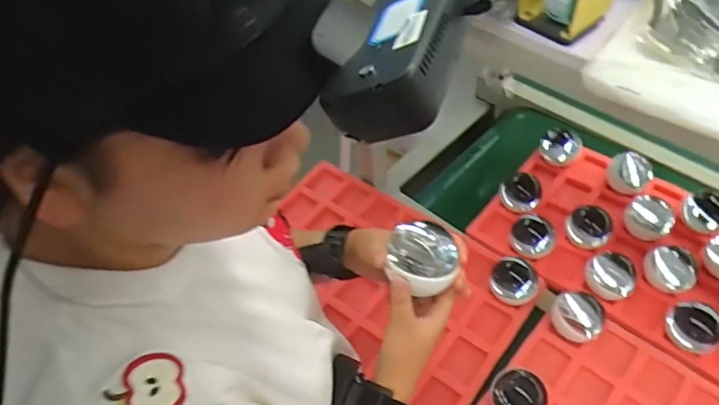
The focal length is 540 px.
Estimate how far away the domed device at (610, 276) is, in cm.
89.4
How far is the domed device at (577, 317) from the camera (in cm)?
82.2
